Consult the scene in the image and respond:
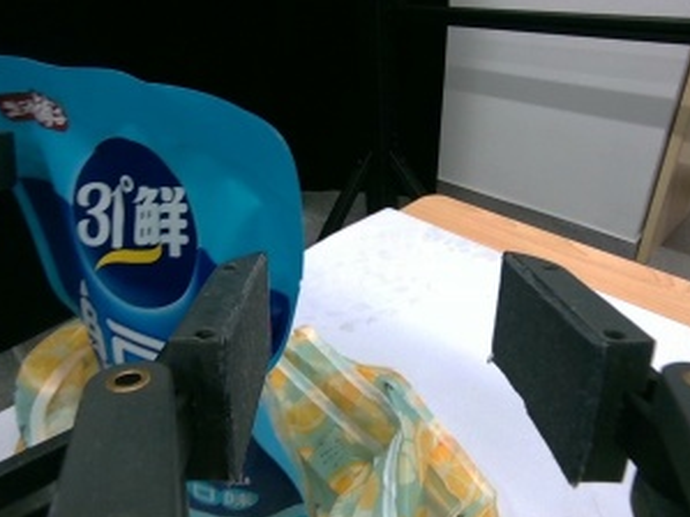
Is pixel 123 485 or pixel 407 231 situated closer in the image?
pixel 123 485

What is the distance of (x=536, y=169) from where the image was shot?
1539 mm

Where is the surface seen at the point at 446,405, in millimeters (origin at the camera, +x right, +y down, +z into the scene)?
(71, 103, 351)

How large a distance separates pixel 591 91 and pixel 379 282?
3.778 feet

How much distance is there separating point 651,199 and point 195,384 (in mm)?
1553

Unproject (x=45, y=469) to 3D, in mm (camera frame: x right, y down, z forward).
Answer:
(-41, 29, 67)

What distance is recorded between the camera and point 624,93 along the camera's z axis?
1277 millimetres

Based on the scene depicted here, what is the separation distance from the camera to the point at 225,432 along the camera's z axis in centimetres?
7.5

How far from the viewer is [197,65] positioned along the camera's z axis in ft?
4.01

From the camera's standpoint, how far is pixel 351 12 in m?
1.47

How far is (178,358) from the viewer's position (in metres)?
0.07

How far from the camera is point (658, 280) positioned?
47.3 cm

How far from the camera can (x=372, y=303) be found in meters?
0.45

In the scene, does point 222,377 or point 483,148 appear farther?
point 483,148

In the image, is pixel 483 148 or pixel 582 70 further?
pixel 483 148

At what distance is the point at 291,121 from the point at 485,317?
1.18 meters

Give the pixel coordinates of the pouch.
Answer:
(141, 225)

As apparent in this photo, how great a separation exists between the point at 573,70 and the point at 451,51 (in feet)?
1.26
